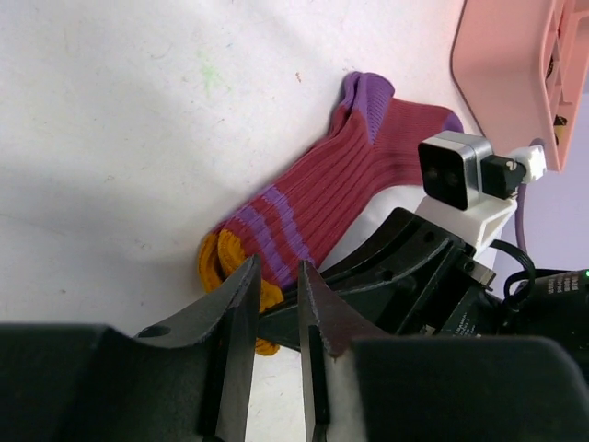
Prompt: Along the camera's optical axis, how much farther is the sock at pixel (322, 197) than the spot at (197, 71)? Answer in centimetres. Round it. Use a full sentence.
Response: Along the optical axis, the sock at pixel (322, 197) is offset behind the spot at (197, 71) by 6 centimeters.

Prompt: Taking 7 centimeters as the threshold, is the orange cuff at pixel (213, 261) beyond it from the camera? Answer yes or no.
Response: Yes.

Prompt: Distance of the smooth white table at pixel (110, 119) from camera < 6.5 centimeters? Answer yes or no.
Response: No.

